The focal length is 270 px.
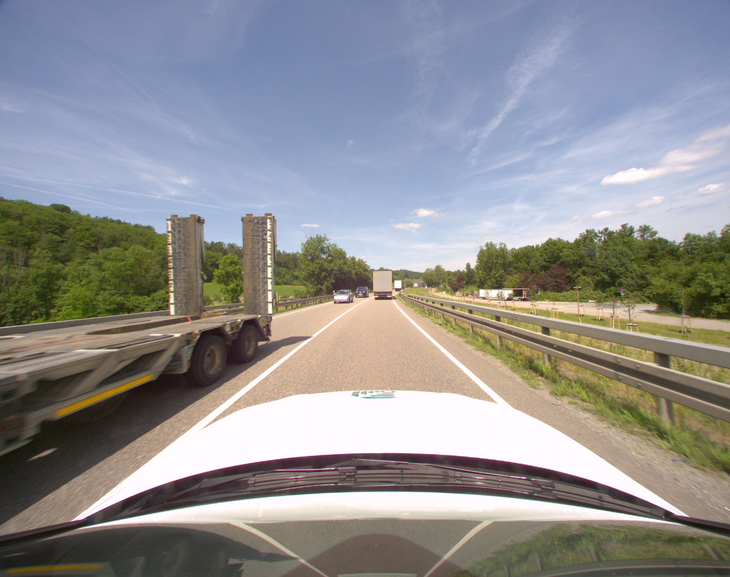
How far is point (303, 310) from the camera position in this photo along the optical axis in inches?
801

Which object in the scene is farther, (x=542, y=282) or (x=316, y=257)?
(x=542, y=282)

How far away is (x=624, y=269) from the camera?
61253mm

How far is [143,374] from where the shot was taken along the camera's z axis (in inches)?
121

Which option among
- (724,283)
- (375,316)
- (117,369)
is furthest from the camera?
(724,283)

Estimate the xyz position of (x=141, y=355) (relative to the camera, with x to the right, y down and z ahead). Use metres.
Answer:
(-2.59, 0.77, 3.09)

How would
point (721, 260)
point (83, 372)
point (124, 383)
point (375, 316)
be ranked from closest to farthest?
point (83, 372), point (124, 383), point (375, 316), point (721, 260)

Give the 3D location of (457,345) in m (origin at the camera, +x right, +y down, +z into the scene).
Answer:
(2.32, 1.53, 7.23)

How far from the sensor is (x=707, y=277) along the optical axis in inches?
1376

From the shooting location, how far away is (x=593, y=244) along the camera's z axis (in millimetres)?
72169

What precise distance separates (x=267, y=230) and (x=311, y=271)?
49684 mm

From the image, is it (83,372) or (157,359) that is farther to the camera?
(157,359)

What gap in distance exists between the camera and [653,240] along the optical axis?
63056 millimetres

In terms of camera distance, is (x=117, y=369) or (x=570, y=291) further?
(x=570, y=291)

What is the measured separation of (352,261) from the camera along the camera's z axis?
239 feet

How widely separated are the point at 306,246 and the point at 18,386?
52698mm

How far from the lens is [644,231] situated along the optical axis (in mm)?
73965

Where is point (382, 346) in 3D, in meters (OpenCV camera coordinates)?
(0.33, 1.56, 7.28)

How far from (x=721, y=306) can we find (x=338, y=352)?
175ft

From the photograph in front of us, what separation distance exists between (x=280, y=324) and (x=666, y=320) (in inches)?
1973

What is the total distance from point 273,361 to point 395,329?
547cm

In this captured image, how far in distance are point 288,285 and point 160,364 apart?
4561mm

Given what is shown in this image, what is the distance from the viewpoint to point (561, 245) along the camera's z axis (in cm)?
7966
